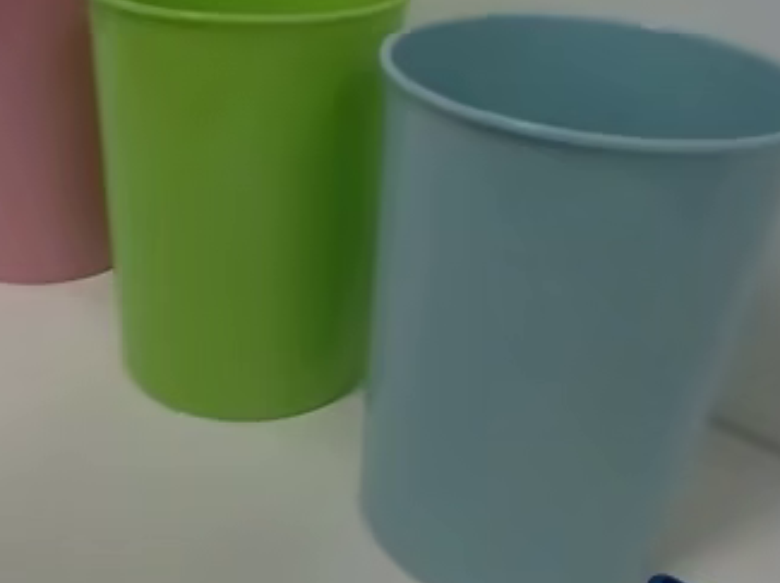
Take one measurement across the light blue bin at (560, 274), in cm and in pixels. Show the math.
True size ≈ 13.6 cm
Edges: (375, 308), (732, 325)
Size in the image = √((732 - 375)² + (325 - 308)²) = 357 px
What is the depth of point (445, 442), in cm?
38.4
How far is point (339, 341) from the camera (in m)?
0.519
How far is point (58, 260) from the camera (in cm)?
64.0
